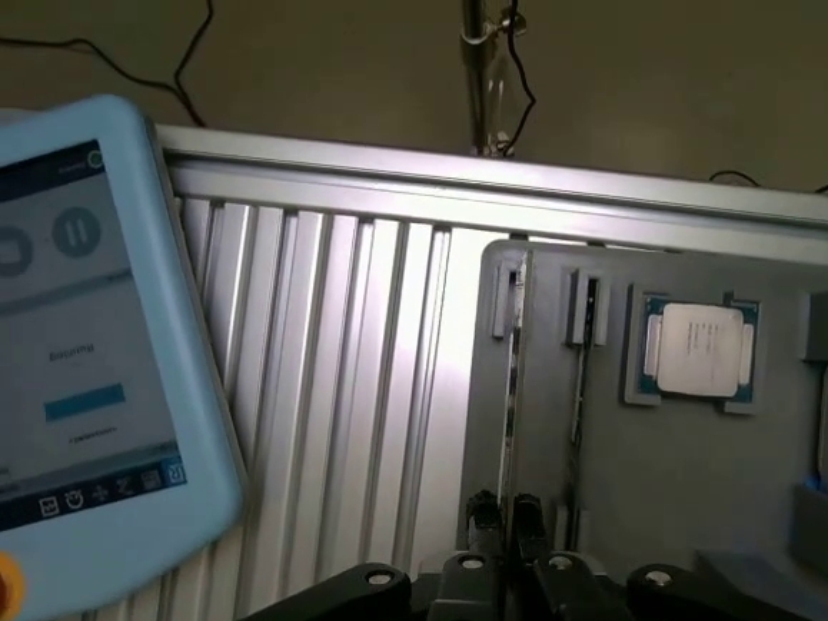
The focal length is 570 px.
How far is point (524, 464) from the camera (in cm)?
27.6
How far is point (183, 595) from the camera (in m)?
0.28
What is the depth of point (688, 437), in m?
0.27
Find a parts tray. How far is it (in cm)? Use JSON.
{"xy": [644, 472], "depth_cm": 27.3}
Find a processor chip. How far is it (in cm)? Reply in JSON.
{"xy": [701, 352], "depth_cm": 26.0}
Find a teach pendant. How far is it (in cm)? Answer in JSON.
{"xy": [145, 429], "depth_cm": 25.2}
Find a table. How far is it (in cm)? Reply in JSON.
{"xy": [328, 358], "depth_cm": 28.5}
